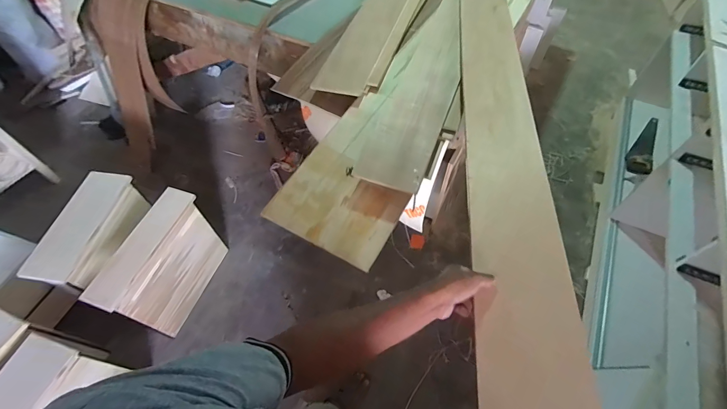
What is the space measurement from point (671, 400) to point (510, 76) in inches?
38.14

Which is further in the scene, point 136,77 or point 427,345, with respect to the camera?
point 136,77

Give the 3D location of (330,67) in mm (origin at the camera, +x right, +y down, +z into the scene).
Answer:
(-116, -480, 1199)

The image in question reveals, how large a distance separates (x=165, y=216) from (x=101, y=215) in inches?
12.21

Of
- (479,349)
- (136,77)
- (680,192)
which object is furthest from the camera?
(136,77)

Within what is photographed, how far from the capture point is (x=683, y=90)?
1572 millimetres

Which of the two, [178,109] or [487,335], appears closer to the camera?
[487,335]

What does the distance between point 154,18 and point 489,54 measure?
171.2 cm

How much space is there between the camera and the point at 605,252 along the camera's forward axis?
1.629m

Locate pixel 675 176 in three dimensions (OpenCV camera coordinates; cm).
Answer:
(115.5, -10.3, 126.4)

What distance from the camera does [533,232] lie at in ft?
2.118

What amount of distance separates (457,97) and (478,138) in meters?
0.259

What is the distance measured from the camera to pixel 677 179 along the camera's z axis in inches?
49.25

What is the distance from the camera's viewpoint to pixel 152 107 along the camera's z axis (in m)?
2.129

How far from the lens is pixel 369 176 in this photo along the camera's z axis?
2.912ft

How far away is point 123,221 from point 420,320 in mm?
1515

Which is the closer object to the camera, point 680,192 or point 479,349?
point 479,349

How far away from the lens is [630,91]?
217.7cm

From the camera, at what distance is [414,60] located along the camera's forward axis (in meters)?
1.164

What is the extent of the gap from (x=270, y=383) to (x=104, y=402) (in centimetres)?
16.4

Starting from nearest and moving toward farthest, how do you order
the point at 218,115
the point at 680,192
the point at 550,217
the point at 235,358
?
the point at 235,358, the point at 550,217, the point at 680,192, the point at 218,115

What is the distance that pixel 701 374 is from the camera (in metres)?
0.899

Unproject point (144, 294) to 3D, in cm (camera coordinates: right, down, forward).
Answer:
(-85.3, 35.1, 133.0)
